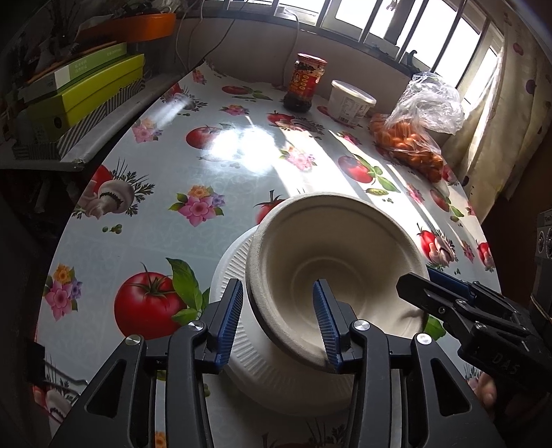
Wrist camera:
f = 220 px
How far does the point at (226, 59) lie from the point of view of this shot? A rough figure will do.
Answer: Approximately 49 centimetres.
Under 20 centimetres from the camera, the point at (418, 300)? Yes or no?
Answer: Yes.
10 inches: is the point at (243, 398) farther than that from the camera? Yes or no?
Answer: No.
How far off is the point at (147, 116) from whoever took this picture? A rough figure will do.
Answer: That's 27 centimetres.
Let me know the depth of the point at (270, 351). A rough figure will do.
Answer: Roughly 14 centimetres from the viewpoint.
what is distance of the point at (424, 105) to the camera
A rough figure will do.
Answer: The camera is 35 centimetres from the point at (424, 105).
